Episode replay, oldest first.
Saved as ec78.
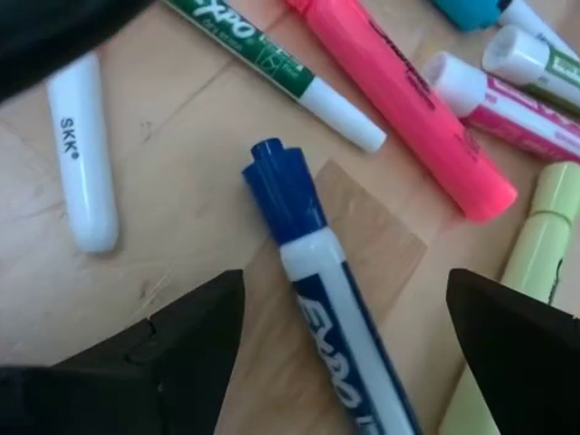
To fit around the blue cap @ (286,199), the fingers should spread 1.6 cm.
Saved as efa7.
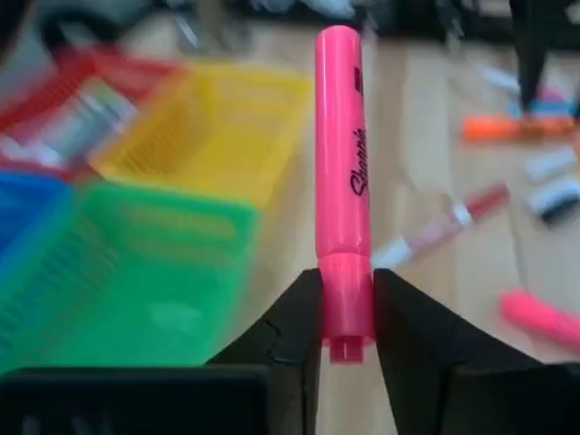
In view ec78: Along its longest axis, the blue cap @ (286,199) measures 2.7 cm.
